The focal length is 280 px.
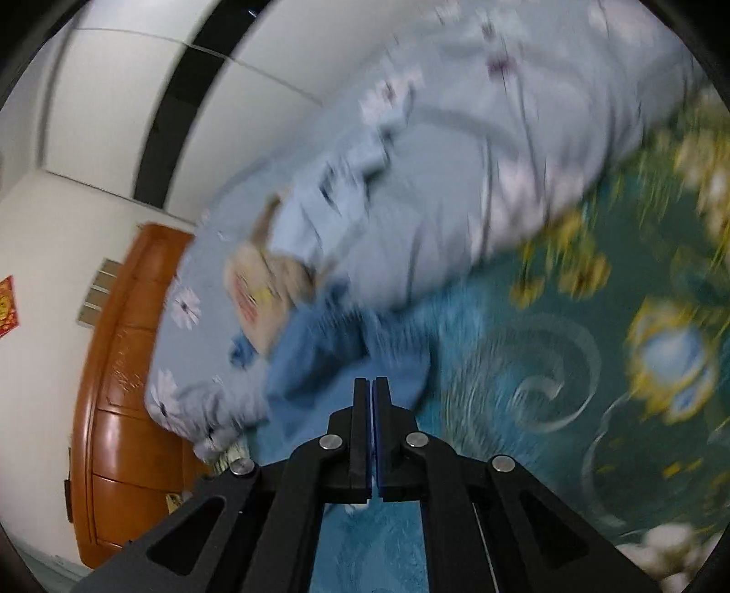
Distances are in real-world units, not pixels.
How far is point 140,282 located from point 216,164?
733mm

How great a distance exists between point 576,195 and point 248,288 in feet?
1.598

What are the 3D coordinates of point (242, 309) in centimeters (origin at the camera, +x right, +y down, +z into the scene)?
(-22.4, -0.9, 47.6)

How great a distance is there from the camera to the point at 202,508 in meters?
0.049

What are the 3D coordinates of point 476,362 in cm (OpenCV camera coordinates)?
(9.3, 4.1, 22.1)

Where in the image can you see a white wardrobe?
(137, 91)

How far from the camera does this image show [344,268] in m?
0.319

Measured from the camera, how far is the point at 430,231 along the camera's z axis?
245 mm

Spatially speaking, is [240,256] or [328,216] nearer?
[328,216]

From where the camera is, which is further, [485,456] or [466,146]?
[466,146]

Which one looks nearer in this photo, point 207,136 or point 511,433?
point 511,433

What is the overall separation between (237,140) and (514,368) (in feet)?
4.973

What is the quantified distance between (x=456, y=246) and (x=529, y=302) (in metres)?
0.080

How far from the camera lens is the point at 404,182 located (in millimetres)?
283

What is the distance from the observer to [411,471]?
0.070 m

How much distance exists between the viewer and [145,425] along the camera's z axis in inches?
28.86

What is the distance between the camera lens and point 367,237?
0.985 feet

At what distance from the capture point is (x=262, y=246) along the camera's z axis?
0.541 m

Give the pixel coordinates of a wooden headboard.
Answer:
(123, 379)
